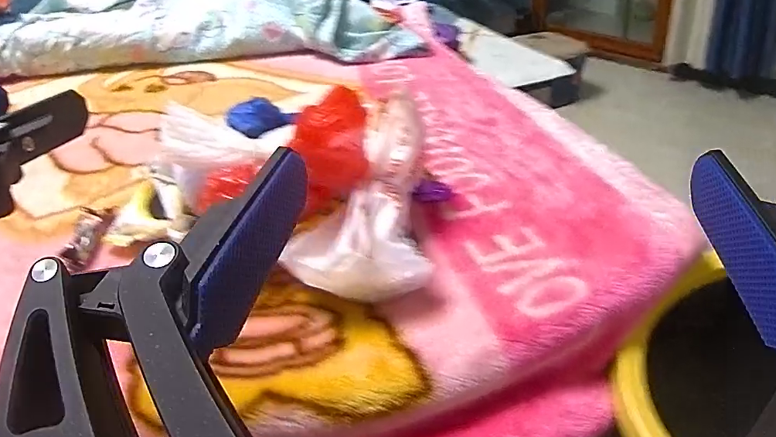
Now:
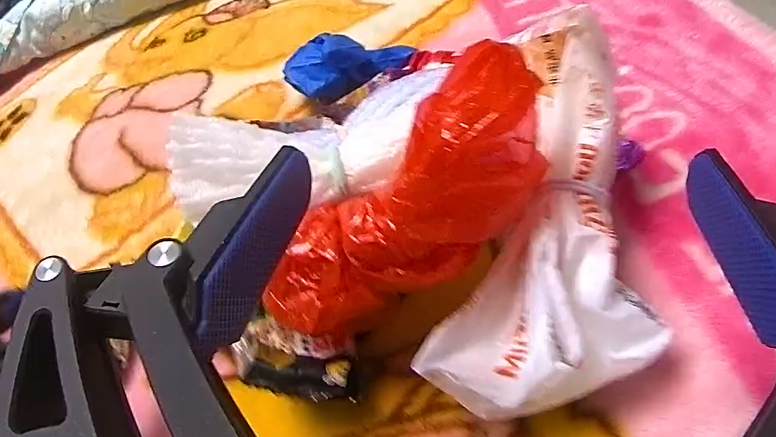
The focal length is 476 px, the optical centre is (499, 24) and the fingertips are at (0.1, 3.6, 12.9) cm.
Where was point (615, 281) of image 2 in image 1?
[400, 232]
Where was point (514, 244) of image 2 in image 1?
[346, 200]
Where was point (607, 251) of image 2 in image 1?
[395, 210]
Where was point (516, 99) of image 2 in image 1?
[351, 114]
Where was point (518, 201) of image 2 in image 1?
[347, 173]
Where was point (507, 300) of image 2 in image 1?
[336, 229]
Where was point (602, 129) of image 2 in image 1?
[406, 152]
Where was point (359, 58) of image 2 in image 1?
[277, 114]
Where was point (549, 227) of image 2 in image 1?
[364, 193]
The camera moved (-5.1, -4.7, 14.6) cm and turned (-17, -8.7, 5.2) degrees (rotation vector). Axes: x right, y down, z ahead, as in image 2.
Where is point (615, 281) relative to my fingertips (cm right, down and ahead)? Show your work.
In image 1: (400, 232)
Lens distortion: significant, but it mostly cancels in the depth
With the camera's turn undone = (400, 232) rotated by (17, 8.7, -5.2) degrees = (490, 81)
Parallax in y = 81 - 281 = -200 px
Pixels from centre = 81 - 24 = 57 px
Depth = (focal length × move down - pixels from centre × move ahead) / parallax = (476 × (-4.7) - 57 × 14.6) / (-200) = (-2237.2 - 832.2) / (-200) = -3069.4 / (-200) = 15.3 cm
Right of the camera ≈ 4.3 cm
Down from the camera ≈ 9.5 cm
Offset = (right, down, depth) - fingertips = (4.3, 9.5, 15.3) - (0.1, 3.6, 12.9) = (4.2, 5.9, 2.4) cm
Between the fingers? no
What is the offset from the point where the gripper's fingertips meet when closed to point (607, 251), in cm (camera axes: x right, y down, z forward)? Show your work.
In image 1: (395, 210)
Lens distortion: significant, but it mostly cancels in the depth
With the camera's turn undone = (395, 210) rotated by (17, 8.7, -5.2) degrees = (483, 63)
Parallax in y = 63 - 251 = -188 px
Pixels from centre = 63 - 24 = 39 px
Depth = (focal length × move down - pixels from centre × move ahead) / parallax = (476 × (-4.7) - 39 × 14.6) / (-188) = (-2237.2 - 569.4) / (-188) = -2806.6 / (-188) = 14.9 cm
Right of the camera ≈ 3.8 cm
Down from the camera ≈ 7.9 cm
Offset = (right, down, depth) - fingertips = (3.8, 7.9, 14.9) - (0.1, 3.6, 12.9) = (3.7, 4.3, 2.0) cm
Between the fingers? no
